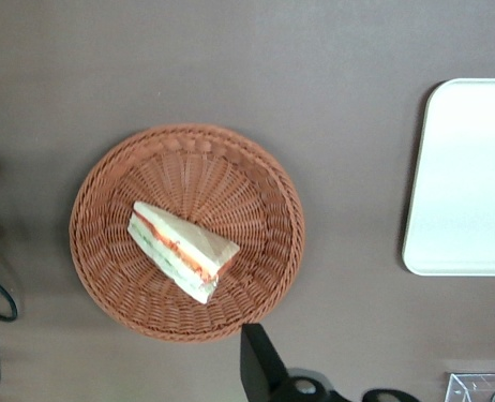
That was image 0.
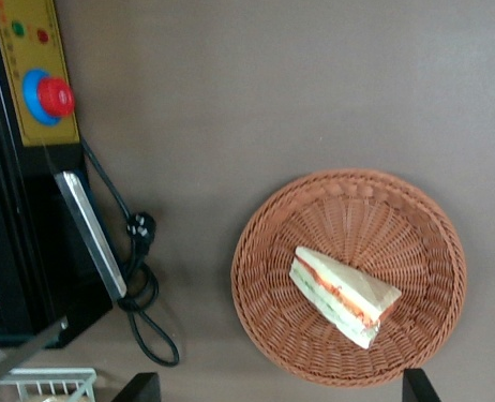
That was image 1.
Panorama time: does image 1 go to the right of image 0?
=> no
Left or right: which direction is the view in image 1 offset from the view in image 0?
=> left
